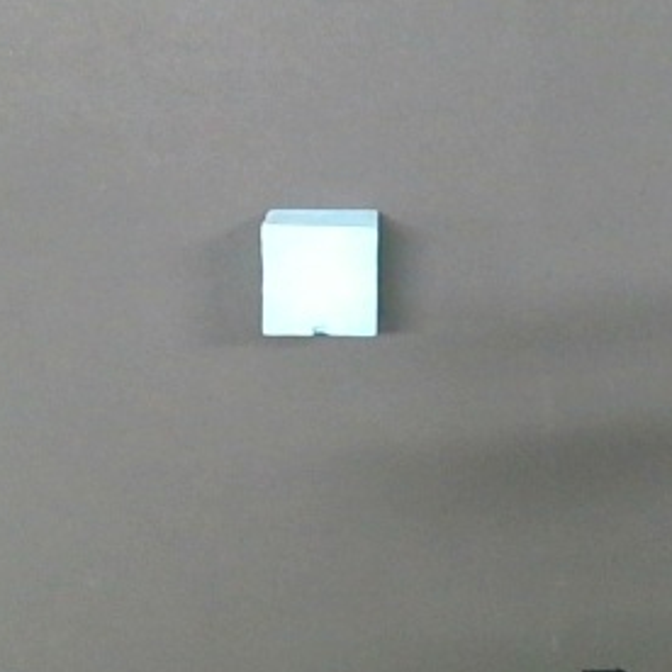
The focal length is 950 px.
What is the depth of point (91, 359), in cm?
56.8
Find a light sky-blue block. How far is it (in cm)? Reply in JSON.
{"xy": [320, 252], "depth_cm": 50.2}
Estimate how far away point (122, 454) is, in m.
0.585
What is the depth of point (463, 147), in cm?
53.2
